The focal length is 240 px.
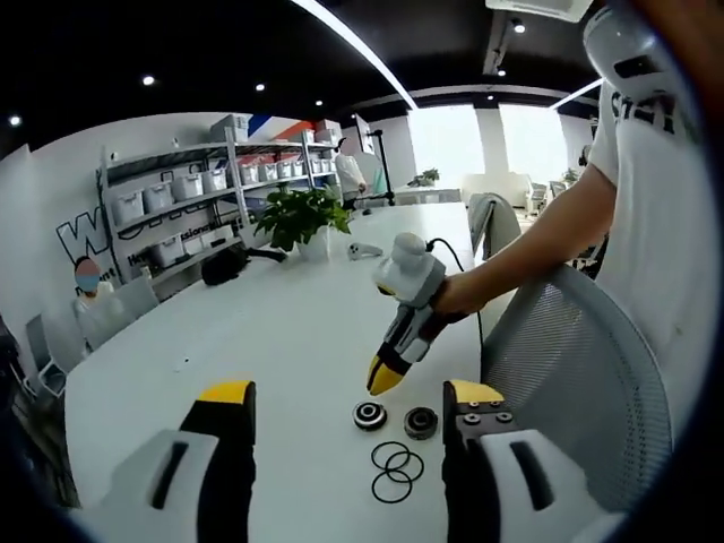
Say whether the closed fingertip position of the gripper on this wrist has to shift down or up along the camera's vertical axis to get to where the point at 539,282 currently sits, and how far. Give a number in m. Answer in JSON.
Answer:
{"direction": "up", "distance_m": 0.049}

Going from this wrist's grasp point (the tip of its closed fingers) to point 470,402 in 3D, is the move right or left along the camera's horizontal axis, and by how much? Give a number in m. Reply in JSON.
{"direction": "right", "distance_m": 0.045}

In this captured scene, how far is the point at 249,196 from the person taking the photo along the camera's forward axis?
294.1 cm

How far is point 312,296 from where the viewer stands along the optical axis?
0.650 meters

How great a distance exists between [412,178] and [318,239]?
16.506 feet

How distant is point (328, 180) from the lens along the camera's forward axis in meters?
4.242

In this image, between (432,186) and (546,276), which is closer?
(546,276)

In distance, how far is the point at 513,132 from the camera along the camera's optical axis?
3928mm

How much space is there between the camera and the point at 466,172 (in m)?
4.729

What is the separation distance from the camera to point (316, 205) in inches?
34.34

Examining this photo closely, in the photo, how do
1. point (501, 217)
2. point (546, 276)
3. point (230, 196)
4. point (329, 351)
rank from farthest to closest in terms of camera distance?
point (230, 196)
point (501, 217)
point (329, 351)
point (546, 276)

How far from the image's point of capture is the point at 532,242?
247 mm

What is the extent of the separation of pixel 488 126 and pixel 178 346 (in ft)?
20.487

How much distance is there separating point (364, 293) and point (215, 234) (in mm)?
2424

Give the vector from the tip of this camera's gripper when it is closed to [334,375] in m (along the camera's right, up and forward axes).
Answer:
(-0.041, -0.106, 0.253)

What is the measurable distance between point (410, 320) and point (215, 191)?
245.8cm

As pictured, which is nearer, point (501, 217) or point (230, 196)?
point (501, 217)

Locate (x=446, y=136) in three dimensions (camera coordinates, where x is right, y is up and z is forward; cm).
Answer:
(207.0, 323.1, 459.5)

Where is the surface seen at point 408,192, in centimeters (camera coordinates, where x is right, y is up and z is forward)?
(78.4, 125.0, 341.4)

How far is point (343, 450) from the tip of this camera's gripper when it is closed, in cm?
20.0

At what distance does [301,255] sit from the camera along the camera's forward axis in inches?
38.04

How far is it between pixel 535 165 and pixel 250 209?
19.418 ft

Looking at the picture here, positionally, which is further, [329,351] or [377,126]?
[377,126]

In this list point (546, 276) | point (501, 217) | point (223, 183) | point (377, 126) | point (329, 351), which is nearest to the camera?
point (546, 276)

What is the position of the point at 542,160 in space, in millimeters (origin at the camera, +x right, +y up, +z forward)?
(4308, 2681, 3807)

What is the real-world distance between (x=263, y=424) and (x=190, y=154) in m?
2.750

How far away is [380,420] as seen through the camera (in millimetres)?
259
